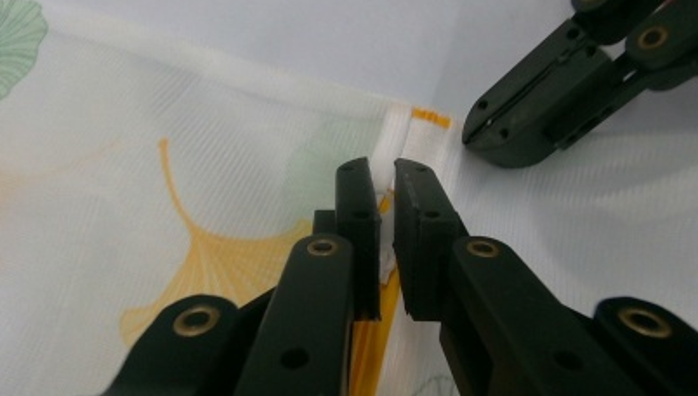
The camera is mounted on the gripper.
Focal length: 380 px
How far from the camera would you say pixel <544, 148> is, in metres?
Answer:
roughly 0.107m
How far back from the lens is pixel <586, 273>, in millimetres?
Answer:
roughly 106mm
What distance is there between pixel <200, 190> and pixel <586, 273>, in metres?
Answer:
roughly 0.114m
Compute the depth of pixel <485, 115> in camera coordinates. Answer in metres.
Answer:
roughly 0.110m
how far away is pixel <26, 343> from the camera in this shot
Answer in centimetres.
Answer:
roughly 9.6cm
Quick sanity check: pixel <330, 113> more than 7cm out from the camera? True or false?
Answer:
true
